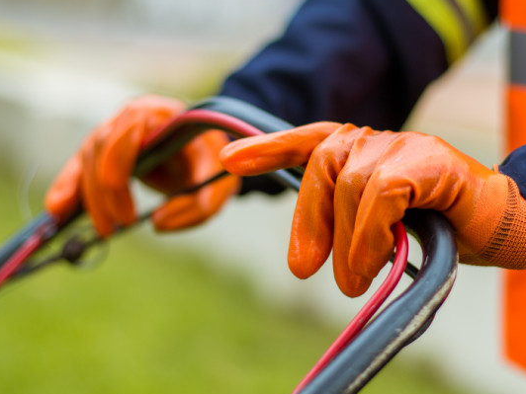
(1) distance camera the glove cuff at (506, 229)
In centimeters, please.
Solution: The depth is 92.3 cm.
